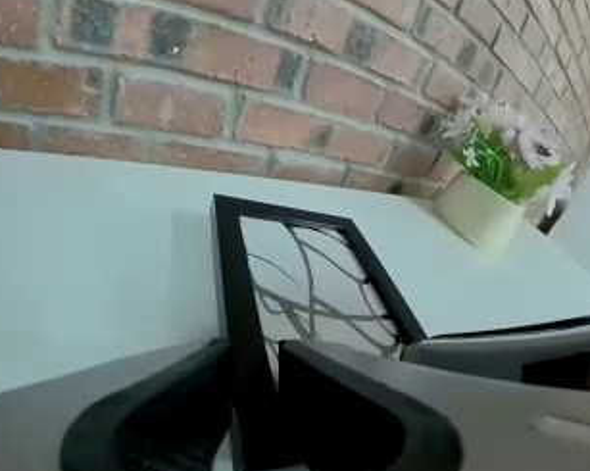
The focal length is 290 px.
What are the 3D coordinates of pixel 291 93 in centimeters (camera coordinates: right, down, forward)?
(-0.1, -14.6, 27.7)

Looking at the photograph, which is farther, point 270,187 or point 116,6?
point 270,187

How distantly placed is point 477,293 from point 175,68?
14.35 inches

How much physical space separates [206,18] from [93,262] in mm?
211

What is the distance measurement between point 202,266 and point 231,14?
0.689 ft

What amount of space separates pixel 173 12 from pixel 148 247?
18.9 centimetres

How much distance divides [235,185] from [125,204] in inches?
4.21

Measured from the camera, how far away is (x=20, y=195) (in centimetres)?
14.1

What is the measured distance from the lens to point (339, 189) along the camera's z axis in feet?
1.162

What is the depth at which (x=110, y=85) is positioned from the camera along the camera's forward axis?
0.195 meters

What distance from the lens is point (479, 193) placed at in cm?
37.3

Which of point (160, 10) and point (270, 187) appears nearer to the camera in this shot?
point (160, 10)

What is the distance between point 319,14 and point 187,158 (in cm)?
19.5

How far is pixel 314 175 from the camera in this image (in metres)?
0.366

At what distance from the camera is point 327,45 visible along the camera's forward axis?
0.257 metres

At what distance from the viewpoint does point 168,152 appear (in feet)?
0.854

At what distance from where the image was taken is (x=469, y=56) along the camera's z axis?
34.9 centimetres

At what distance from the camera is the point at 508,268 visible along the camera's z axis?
379 millimetres

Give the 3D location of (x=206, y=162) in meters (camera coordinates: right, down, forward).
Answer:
(-0.092, -0.076, 0.287)

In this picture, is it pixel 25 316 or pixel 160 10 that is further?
pixel 160 10

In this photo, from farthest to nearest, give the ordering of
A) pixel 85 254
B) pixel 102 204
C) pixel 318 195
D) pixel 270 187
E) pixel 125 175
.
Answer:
pixel 318 195
pixel 270 187
pixel 125 175
pixel 102 204
pixel 85 254

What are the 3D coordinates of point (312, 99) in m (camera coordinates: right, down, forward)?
(0.021, -0.146, 0.292)

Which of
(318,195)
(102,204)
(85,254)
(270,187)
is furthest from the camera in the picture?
(318,195)
